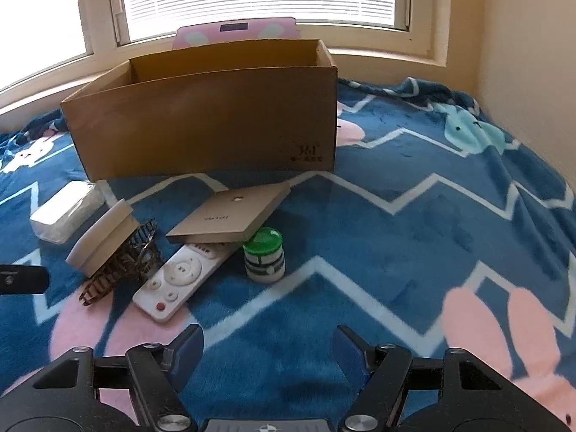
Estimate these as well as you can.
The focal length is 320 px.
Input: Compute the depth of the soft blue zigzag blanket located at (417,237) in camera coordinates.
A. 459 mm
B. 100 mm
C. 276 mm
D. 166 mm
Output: C.
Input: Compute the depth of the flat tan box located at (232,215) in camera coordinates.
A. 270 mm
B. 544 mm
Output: A.
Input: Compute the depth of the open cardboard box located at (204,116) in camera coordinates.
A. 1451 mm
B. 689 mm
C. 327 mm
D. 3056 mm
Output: C.
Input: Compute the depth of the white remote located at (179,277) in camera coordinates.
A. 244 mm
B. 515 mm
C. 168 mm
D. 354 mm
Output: A.
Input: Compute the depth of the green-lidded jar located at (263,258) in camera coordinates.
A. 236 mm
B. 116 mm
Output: A.
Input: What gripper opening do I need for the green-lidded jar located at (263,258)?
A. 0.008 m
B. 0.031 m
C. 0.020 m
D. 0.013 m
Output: B.
